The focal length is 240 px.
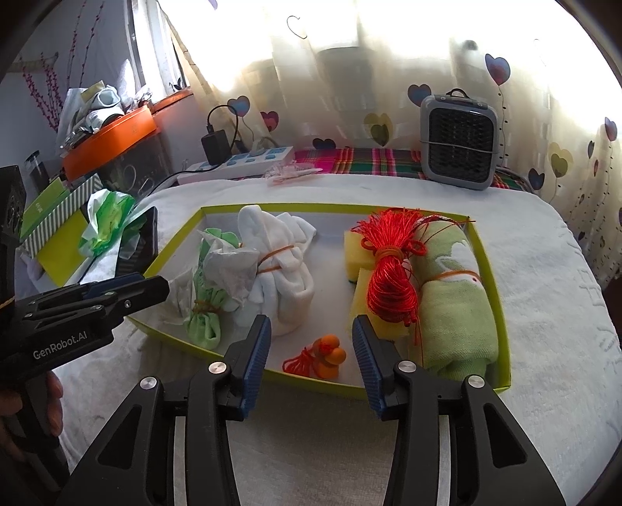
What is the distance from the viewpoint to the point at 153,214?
314mm

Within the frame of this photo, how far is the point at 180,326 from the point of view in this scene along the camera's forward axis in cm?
17.7

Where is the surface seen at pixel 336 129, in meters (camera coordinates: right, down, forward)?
(0.052, -0.257, 0.415)

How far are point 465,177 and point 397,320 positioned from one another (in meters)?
0.272

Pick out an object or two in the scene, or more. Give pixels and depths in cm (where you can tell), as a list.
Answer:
- rolled green towel (455, 304): 11.0 cm
- small grey heater (458, 140): 24.6 cm
- red cord (324, 354)

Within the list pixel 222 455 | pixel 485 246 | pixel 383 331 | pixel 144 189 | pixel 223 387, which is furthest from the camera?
pixel 144 189

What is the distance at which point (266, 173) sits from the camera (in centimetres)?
34.4

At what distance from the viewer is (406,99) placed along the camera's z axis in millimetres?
325

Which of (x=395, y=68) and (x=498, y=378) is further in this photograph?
(x=395, y=68)

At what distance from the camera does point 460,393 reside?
61 millimetres

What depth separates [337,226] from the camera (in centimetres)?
21.7

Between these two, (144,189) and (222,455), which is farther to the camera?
(144,189)

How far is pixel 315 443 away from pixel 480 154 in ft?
1.182

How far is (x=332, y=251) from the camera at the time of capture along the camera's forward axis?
0.687 ft

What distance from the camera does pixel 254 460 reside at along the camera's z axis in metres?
0.103

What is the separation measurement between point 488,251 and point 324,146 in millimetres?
378

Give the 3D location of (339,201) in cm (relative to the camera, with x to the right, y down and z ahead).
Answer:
(3.6, -7.1, 28.0)

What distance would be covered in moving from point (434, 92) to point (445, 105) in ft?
0.383
